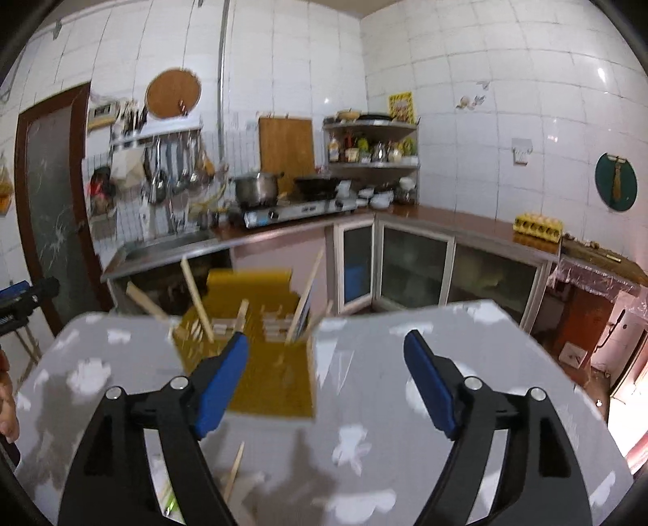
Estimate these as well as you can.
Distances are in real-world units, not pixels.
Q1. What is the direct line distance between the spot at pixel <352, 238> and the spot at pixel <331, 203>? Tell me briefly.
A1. Looks like 0.8ft.

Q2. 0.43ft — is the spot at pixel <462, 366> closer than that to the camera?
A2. nope

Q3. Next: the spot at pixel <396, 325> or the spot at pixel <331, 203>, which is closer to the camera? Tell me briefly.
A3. Going with the spot at pixel <396, 325>.

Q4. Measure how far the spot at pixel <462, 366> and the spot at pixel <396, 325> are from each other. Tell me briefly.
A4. 0.5ft or so.

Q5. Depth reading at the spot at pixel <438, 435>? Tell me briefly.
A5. Depth: 0.7ft.

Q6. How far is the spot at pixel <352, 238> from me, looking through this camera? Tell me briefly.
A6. Looks like 4.9ft.

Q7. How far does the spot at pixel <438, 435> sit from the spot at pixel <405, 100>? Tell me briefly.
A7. Somewhere around 7.1ft.

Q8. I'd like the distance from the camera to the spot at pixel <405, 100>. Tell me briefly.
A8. About 5.4ft from the camera.

